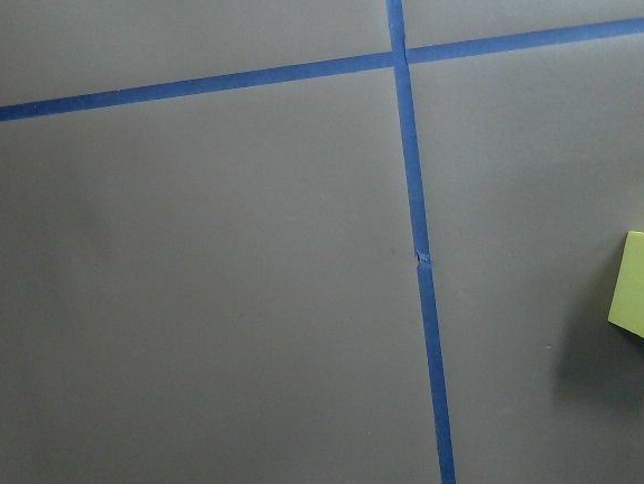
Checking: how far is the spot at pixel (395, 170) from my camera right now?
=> 34.9 cm
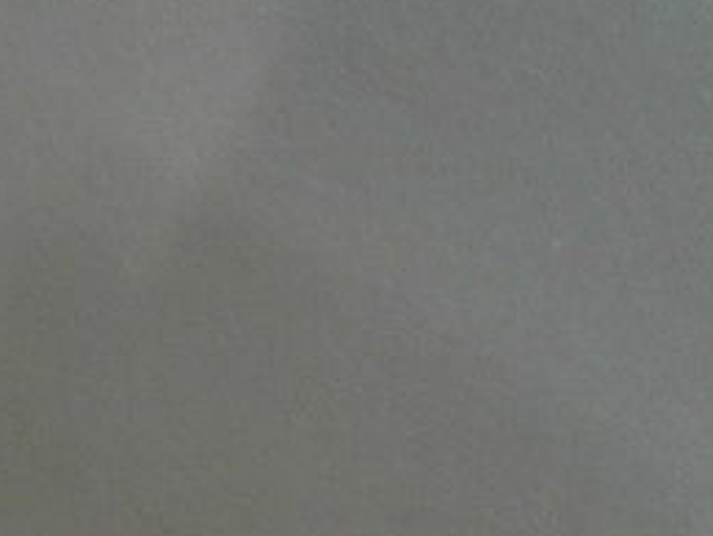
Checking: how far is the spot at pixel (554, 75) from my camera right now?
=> 21.8 cm
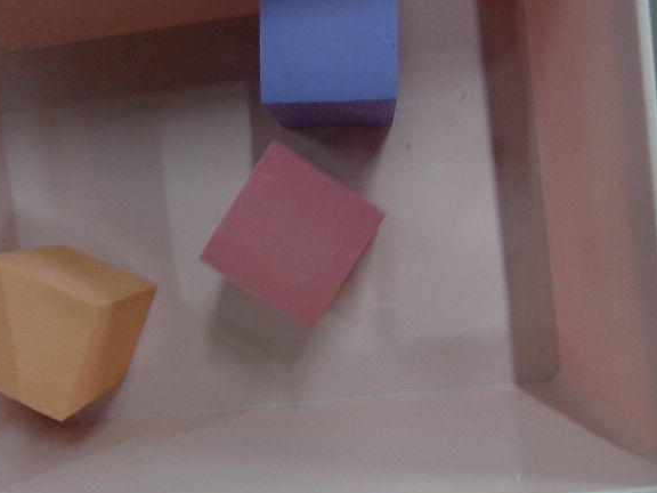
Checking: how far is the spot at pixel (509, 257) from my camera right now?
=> 28.9 cm
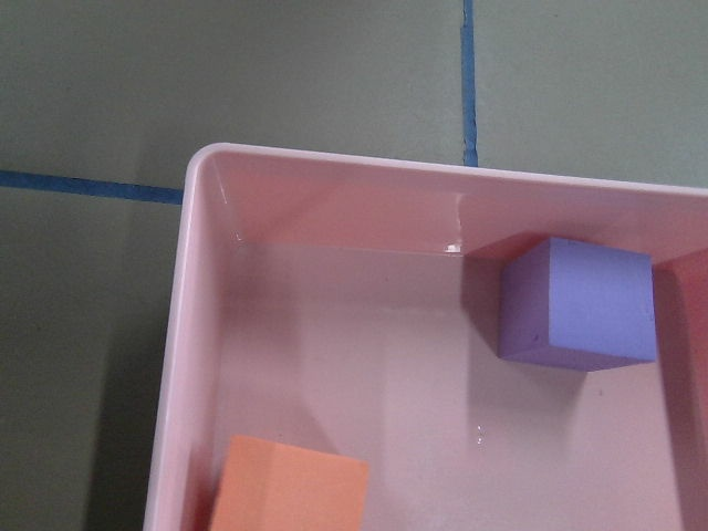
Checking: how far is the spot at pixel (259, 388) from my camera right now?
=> 29.6 cm
